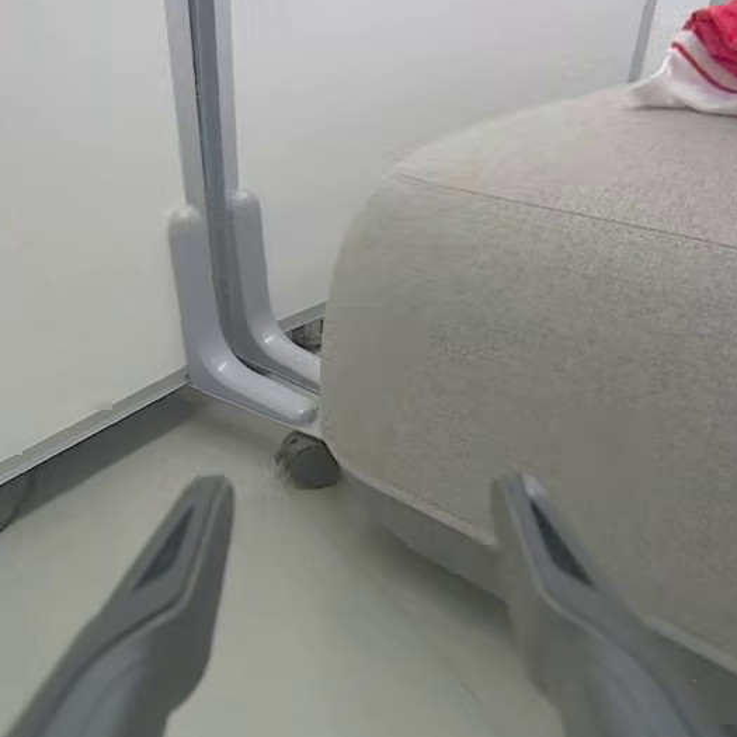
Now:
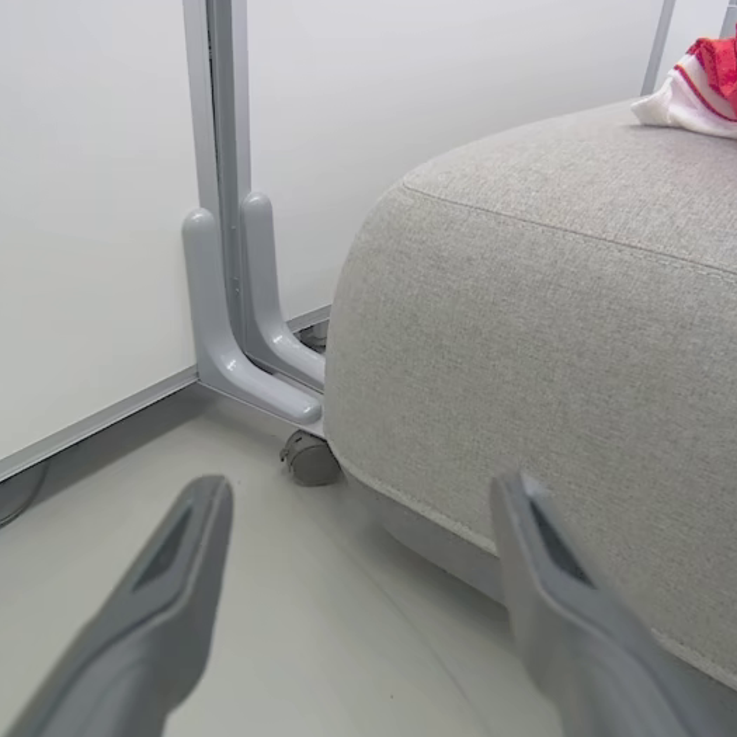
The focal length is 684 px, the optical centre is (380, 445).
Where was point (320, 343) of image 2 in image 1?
[314, 342]
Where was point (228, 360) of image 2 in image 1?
[219, 361]
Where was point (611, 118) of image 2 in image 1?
[610, 101]
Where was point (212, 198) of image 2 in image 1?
[198, 195]
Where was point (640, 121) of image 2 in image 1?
[641, 102]
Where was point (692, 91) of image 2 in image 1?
[693, 67]
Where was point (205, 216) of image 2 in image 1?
[191, 214]
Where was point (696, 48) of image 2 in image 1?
[692, 23]
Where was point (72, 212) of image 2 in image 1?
[54, 211]
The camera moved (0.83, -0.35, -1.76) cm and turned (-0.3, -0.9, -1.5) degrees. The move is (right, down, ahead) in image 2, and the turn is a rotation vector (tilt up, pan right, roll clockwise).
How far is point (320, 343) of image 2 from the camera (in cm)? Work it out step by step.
Match in image 1: (314, 342)
Lens distortion: small
Without the rotation = (314, 342) rotated by (0.3, 0.9, 1.5) degrees = (328, 337)
Parallax in x = 328 − 320 = 8 px, too small to triangulate
Depth ≈ 87.5 cm
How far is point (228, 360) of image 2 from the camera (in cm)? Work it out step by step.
Match in image 1: (219, 361)
Lens distortion: small
Without the rotation = (219, 361) rotated by (0.3, 0.9, 1.5) degrees = (232, 354)
Parallax in y = 354 − 360 = -6 px, too small to triangulate
Depth ≈ 74.6 cm
